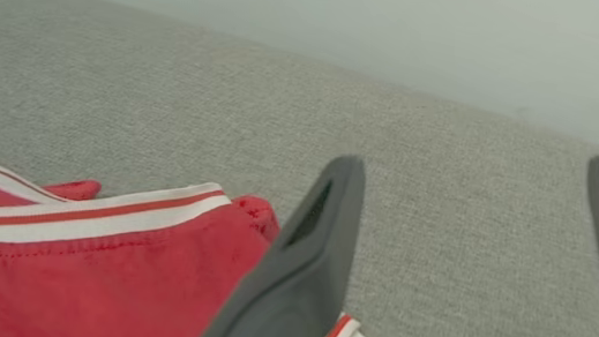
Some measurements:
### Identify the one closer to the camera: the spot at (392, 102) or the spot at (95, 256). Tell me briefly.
the spot at (95, 256)

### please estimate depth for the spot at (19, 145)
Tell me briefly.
Close to 34.7 cm.

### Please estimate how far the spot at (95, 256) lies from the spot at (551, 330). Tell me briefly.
My estimate is 19.2 cm.

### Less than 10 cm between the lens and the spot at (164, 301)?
nope

